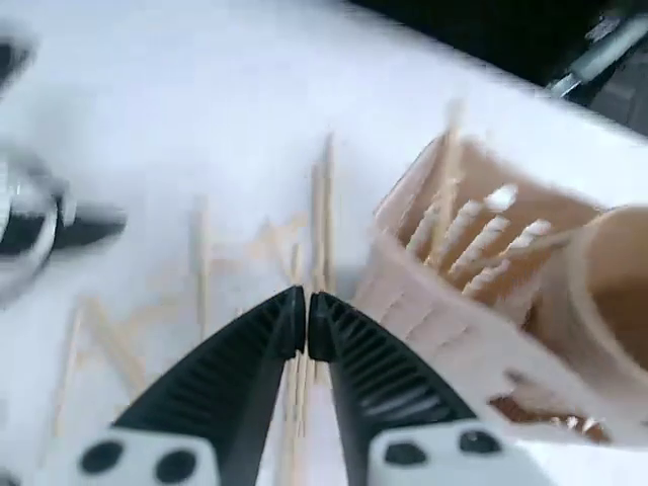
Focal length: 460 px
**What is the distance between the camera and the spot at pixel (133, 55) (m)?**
approx. 0.469 m

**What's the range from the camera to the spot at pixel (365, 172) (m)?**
approx. 0.404 m

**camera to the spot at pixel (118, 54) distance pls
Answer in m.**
approx. 0.469 m

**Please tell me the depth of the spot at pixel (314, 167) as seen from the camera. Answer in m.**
approx. 0.404 m

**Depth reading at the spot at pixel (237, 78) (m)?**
approx. 0.458 m

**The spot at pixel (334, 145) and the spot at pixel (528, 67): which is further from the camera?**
the spot at pixel (528, 67)

